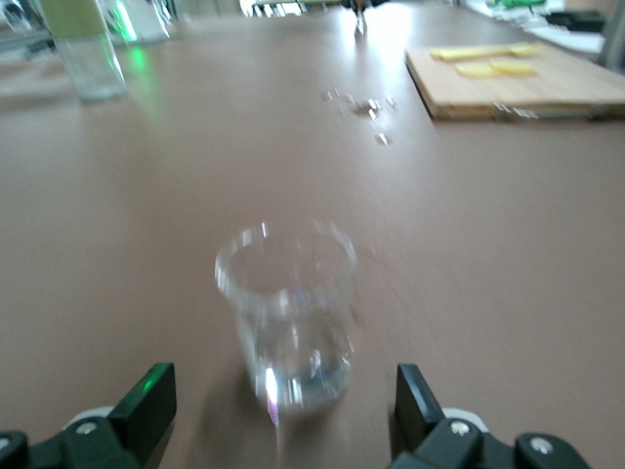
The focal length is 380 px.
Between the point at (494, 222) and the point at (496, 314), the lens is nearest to the point at (496, 314).
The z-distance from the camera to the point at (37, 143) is 418 millimeters.
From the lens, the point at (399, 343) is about 169 millimeters away.
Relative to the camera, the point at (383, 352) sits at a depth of 165 millimeters.
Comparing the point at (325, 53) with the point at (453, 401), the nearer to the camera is the point at (453, 401).
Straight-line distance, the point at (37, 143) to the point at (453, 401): 484 millimeters.
